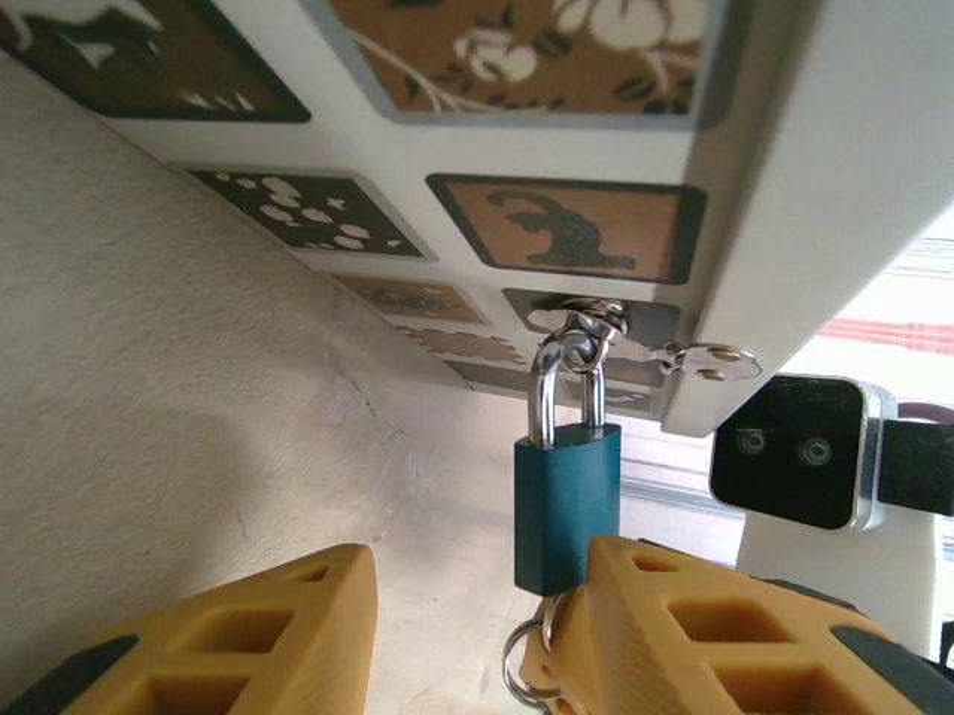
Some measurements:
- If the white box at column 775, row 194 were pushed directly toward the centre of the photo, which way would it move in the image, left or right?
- left
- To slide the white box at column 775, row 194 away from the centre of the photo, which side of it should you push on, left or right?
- left
